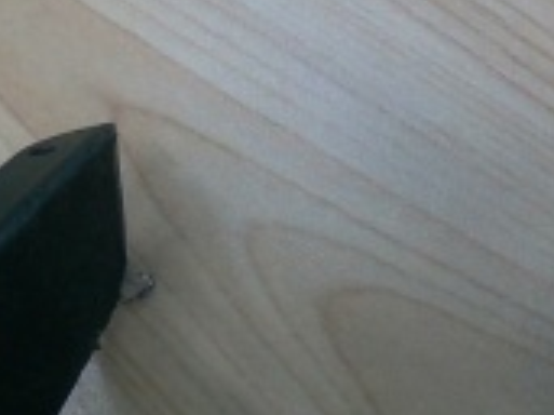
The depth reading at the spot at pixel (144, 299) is 10.3 centimeters.
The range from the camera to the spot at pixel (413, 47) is 11.5 centimeters.
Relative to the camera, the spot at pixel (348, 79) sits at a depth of 11.4 centimeters.
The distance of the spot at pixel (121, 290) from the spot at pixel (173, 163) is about 2.1 centimeters.
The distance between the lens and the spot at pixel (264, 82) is 11.5 centimeters.
